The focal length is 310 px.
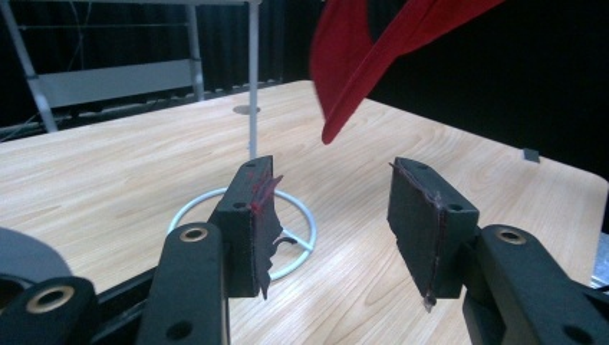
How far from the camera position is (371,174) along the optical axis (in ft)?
1.327

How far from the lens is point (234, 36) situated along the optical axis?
2370 mm

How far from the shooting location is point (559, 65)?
3.215 feet

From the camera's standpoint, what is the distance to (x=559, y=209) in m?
0.367

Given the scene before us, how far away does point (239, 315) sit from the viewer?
222 millimetres

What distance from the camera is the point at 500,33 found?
1063 millimetres

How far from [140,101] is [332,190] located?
84.70 inches

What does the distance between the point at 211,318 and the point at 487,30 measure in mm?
1341

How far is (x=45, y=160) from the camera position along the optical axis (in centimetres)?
37.8

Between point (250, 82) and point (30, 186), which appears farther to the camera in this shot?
point (30, 186)

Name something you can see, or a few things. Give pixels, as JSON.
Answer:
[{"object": "red cap", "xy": [381, 49]}]

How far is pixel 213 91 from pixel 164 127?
83.71 inches

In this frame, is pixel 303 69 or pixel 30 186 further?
pixel 303 69

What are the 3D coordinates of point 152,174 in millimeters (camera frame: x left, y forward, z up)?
(180, 368, -2)

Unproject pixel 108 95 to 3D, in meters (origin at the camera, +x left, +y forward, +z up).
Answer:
(1.006, 1.587, 0.397)

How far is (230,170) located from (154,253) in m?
0.147

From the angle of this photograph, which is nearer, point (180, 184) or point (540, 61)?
point (180, 184)

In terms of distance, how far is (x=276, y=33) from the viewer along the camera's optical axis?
8.490 ft
